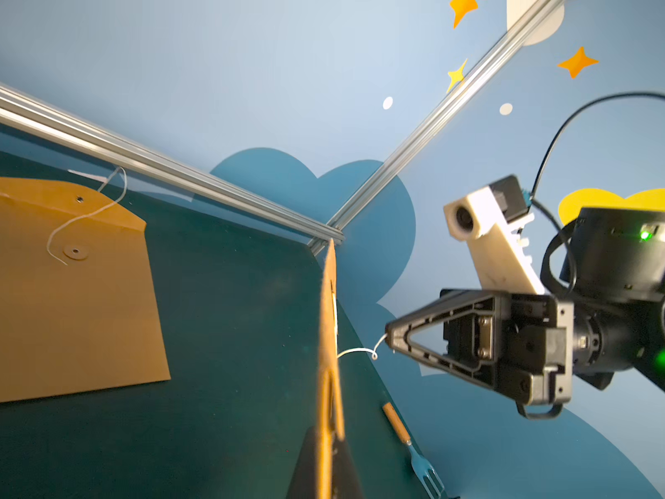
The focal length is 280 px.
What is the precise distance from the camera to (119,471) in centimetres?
23.5

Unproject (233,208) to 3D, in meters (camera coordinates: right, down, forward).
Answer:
(-0.217, -0.081, 0.608)

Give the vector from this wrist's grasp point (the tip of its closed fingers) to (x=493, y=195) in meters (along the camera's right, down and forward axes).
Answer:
(0.120, -0.093, 0.120)

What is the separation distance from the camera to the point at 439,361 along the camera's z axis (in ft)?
0.661

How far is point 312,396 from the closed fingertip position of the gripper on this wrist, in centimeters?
42.4

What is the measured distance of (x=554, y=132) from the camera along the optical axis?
61.3 cm

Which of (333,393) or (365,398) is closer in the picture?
(333,393)

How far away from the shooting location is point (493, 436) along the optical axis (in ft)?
1.896

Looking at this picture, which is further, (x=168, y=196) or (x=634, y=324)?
(x=168, y=196)

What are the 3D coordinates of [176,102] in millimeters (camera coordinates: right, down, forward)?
(-241, -210, 438)

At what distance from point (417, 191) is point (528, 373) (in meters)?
0.611

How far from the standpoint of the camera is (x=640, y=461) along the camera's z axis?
46.8 centimetres

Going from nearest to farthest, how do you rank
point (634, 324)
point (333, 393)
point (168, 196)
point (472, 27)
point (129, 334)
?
point (333, 393) → point (634, 324) → point (129, 334) → point (168, 196) → point (472, 27)

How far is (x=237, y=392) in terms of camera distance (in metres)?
0.372

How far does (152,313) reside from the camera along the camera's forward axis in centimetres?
35.1

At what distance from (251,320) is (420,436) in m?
0.498

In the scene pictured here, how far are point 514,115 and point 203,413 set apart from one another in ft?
2.619

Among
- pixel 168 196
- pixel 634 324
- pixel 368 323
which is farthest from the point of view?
pixel 368 323

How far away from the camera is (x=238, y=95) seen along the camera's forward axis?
0.474 m

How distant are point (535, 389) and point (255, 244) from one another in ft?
1.824

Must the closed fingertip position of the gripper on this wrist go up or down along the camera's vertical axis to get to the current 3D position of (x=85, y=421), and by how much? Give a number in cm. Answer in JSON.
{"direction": "down", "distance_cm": 9.1}

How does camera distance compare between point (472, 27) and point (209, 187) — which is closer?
point (209, 187)

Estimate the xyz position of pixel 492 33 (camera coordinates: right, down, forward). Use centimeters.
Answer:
(34.0, -42.7, 64.4)

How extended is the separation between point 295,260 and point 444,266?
0.370m

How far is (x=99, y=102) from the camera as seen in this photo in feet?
1.281

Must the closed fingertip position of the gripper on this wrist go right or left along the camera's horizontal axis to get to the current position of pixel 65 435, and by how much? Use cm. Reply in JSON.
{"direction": "left", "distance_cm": 23.2}

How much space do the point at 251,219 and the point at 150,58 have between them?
0.328 metres
